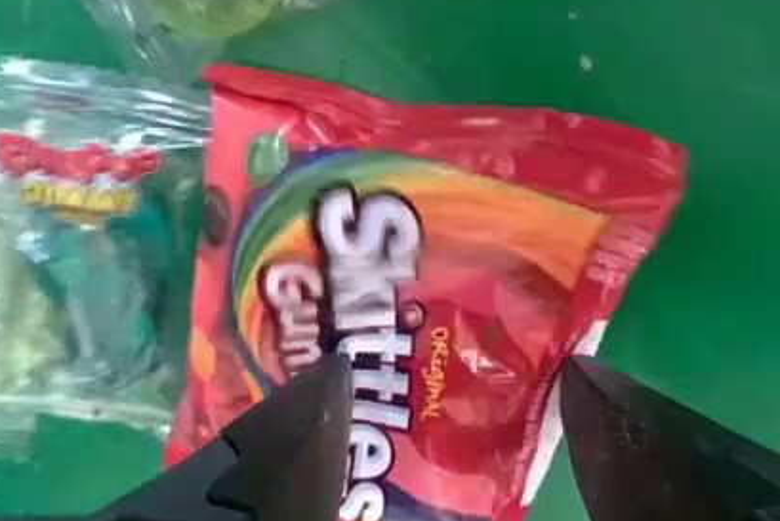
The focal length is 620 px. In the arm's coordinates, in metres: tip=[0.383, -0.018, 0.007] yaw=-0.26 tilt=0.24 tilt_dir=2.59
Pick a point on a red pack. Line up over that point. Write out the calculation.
Red pack: at (430, 231)
Going straight down, the gripper lands at: (474, 388)
Offset right in the image ≈ -0.006 m
Offset up in the image ≈ 0.028 m
Image right, in the arm's axes = (cos(yaw), sin(yaw)) = (cos(-0.26), sin(-0.26)) = (0.966, -0.257)
Image up, in the arm's axes = (-sin(yaw), cos(yaw)) = (0.257, 0.966)
Move = offset right × image right + offset up × image up = -0.006 × (0.966, -0.257) + 0.028 × (0.257, 0.966) = (0.001, 0.029) m
Goal = tip + move = (0.383, -0.018) + (0.001, 0.029) = (0.384, 0.011) m
Distance to move = √(0.001² + 0.029²) = 0.029 m
Lined up before moving (within 0.02 m)? 0.029 ≥ 0.02, so no
